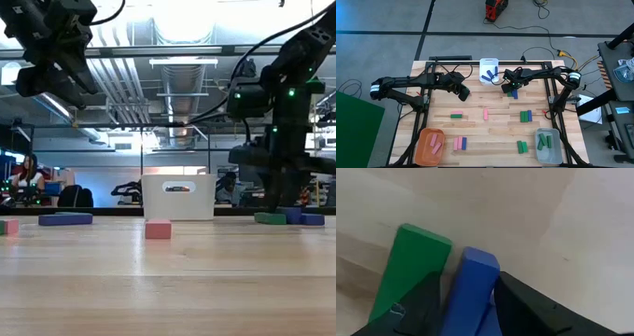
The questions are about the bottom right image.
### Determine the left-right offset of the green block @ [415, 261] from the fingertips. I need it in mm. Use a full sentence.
Centering the tool tip on the green block @ [415, 261] calls for a sideways translation of 25 mm left.

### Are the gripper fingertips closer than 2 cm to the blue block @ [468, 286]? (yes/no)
Yes

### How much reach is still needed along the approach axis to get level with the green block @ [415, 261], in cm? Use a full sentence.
To be level with the green block @ [415, 261], the gripper must still advance 0.6 cm.

